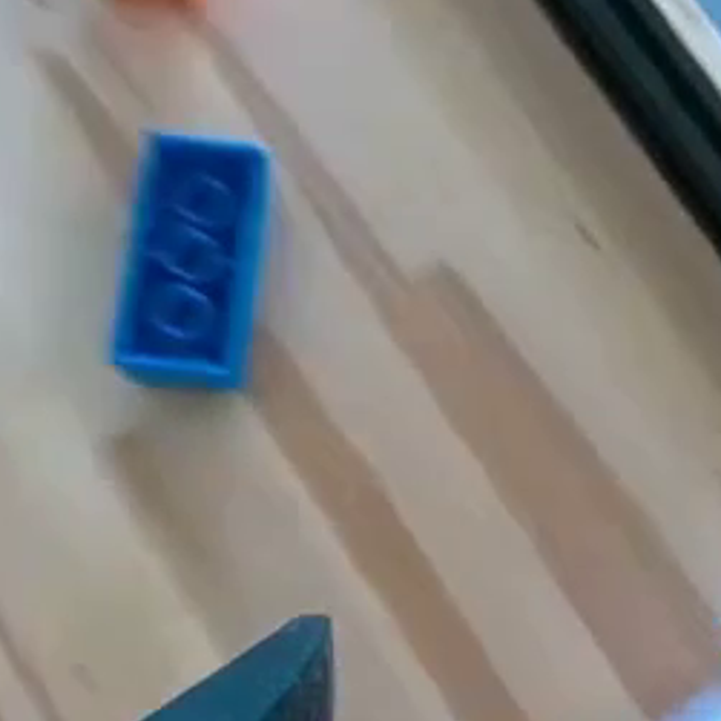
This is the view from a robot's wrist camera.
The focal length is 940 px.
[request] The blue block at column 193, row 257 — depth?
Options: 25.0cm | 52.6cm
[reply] 25.0cm
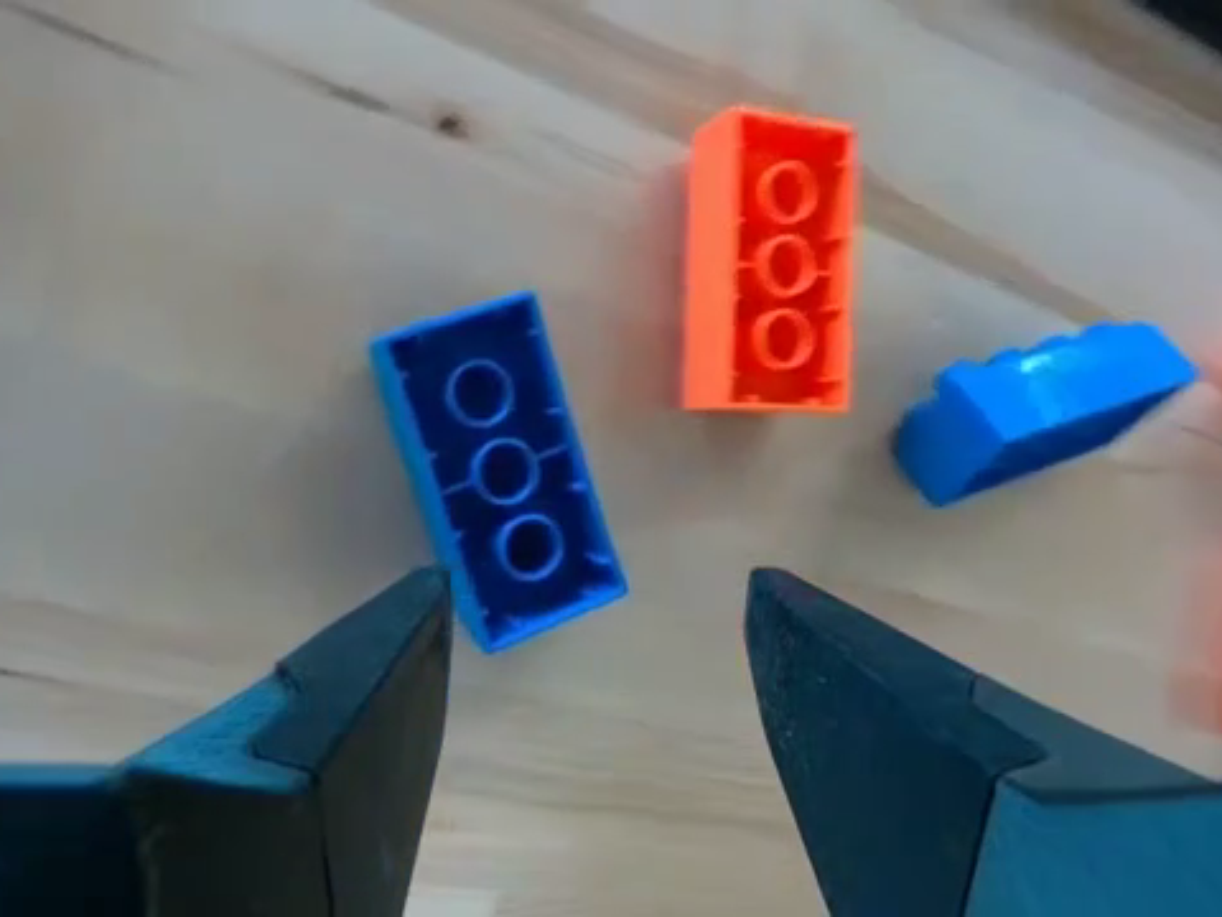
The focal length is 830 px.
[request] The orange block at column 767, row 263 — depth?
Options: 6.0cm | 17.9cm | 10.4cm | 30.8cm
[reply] 17.9cm
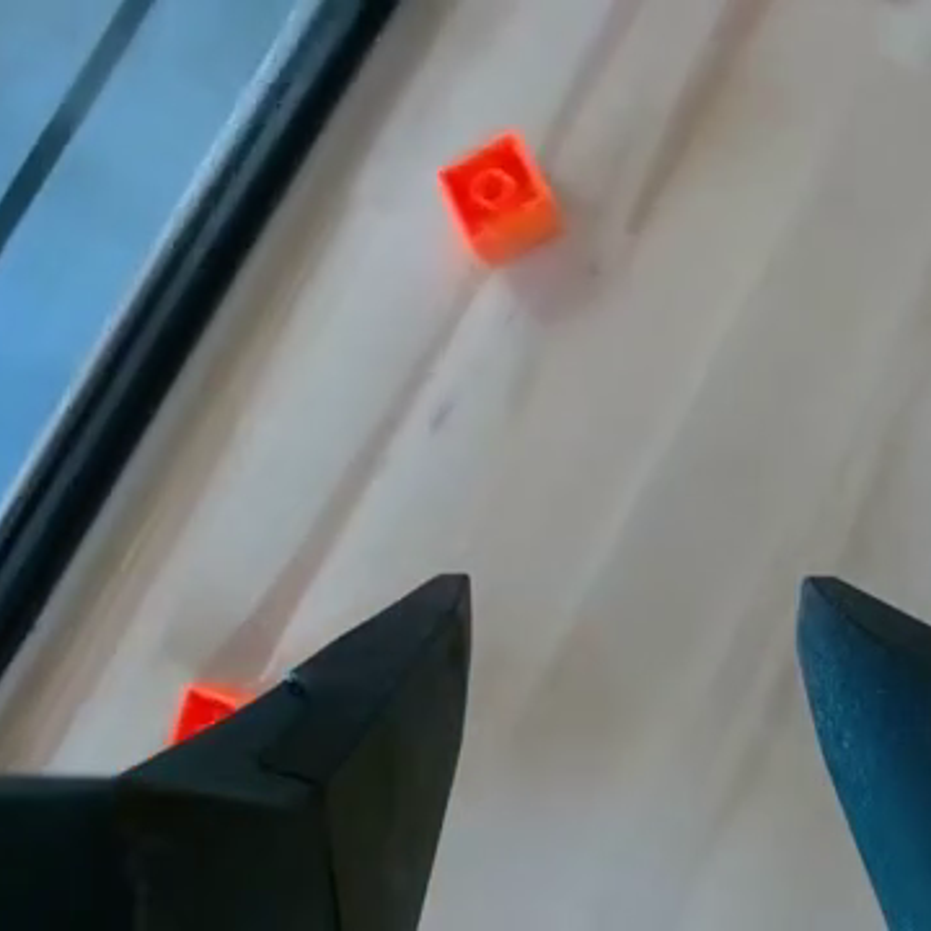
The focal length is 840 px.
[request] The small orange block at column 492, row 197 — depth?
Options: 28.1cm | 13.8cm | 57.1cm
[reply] 28.1cm
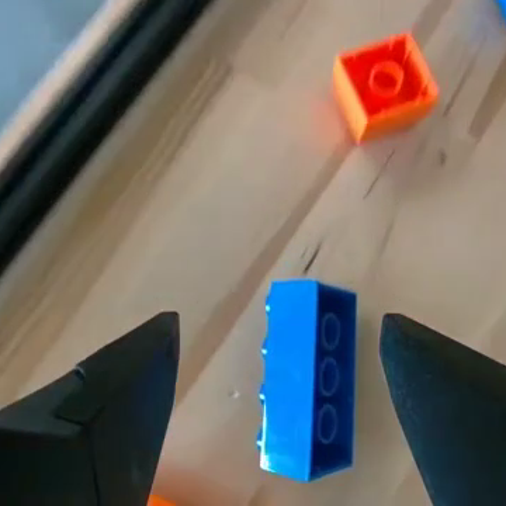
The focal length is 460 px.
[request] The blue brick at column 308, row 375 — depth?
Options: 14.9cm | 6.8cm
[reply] 14.9cm
